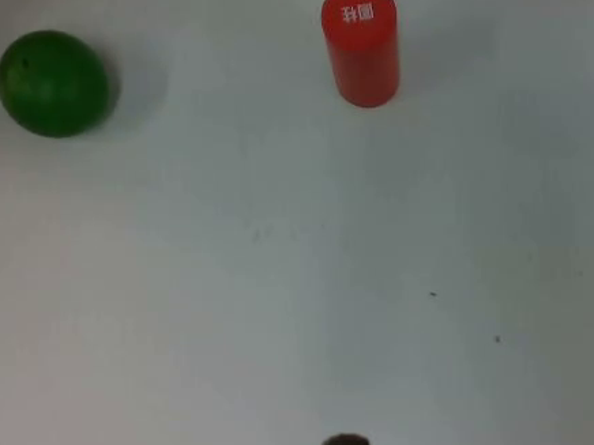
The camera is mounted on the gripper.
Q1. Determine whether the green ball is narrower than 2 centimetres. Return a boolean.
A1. False

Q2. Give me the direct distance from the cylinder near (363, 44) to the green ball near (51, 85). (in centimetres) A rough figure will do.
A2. About 13 centimetres, straight-line.

